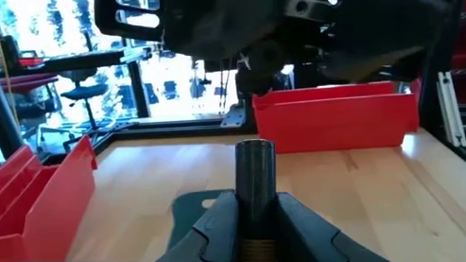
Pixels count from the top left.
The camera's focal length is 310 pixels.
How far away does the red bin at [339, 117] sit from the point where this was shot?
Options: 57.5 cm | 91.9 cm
57.5 cm
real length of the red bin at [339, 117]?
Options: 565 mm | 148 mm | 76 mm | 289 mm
289 mm
